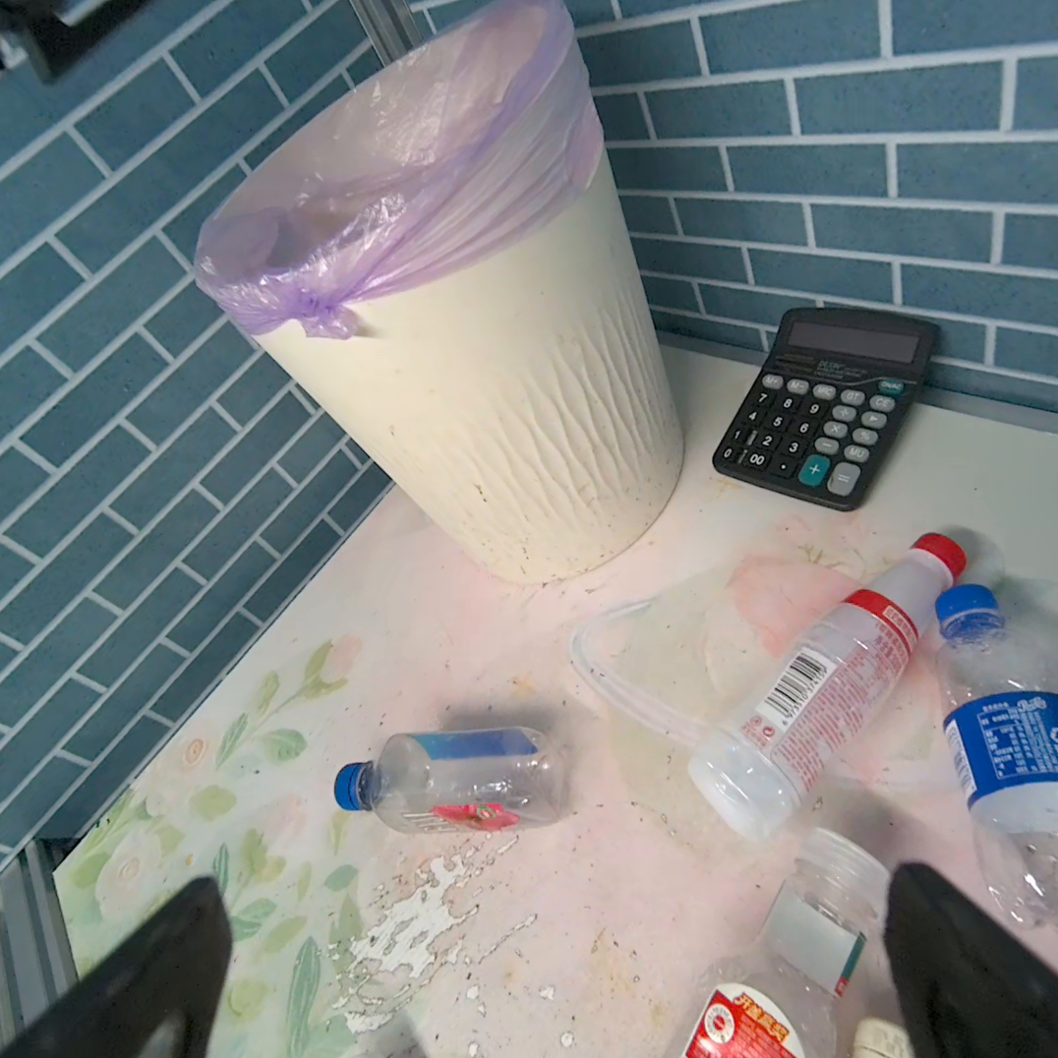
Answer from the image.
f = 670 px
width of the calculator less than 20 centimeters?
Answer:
yep
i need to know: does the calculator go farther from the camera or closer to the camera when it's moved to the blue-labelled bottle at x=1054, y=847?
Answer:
closer
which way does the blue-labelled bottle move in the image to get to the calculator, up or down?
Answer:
up
